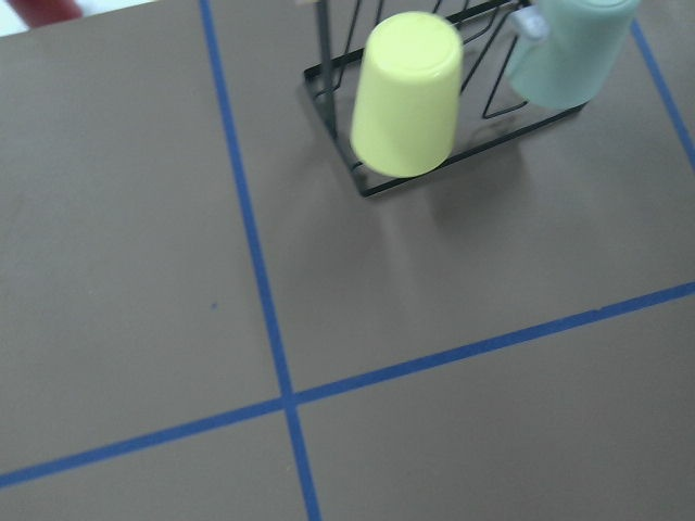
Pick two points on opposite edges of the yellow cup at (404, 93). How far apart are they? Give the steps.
Real span ≈ 6.3 cm
Endpoints: (358, 87), (457, 101)
Span in the image = √((457 − 358)² + (101 − 87)²) = 100 px
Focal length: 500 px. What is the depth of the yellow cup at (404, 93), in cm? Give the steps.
Depth = focal length × real span ÷ span in the image = 500 × 6.3 ÷ 100 = 31.5 cm
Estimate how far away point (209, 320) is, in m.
0.427
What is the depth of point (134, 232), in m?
0.444
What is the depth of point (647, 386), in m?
0.416
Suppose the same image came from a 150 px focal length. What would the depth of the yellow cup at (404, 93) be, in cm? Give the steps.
Depth = focal length × real span ÷ span in the image = 150 × 6.3 ÷ 100 = 9.4 cm
